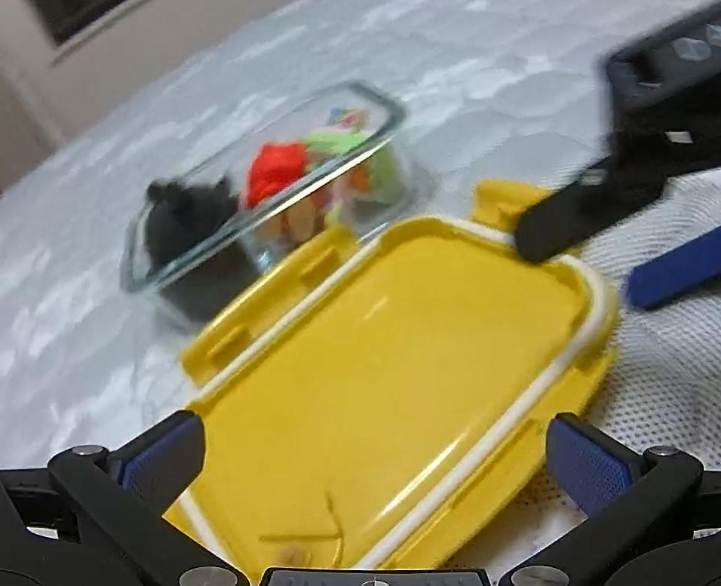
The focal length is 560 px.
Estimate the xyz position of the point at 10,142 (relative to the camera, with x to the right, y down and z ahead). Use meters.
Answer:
(-1.367, -0.576, 1.845)

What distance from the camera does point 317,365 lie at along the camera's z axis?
0.254 m

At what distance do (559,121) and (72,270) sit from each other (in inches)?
18.63

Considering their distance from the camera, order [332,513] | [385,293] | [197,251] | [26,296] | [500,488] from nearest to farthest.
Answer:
[500,488] < [332,513] < [385,293] < [197,251] < [26,296]

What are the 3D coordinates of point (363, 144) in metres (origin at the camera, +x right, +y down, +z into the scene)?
(0.001, -0.080, 0.299)

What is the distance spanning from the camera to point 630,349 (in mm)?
193

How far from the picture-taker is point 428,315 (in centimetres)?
24.4

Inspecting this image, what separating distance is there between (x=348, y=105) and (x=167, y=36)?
6.435 feet

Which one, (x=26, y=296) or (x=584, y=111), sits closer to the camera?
(x=584, y=111)

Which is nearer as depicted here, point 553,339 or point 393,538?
point 393,538

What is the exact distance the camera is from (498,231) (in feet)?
0.802

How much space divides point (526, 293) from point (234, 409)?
141mm

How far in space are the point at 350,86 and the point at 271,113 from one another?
245 millimetres

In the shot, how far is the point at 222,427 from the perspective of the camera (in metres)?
0.251

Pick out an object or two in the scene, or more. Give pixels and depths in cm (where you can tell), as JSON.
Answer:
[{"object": "bright yellow lid", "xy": [394, 378], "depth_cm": 22.8}, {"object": "clear glass box", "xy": [266, 204]}]

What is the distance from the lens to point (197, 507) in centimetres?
21.3

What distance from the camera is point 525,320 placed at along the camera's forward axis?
216 mm

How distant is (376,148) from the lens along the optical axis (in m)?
0.298
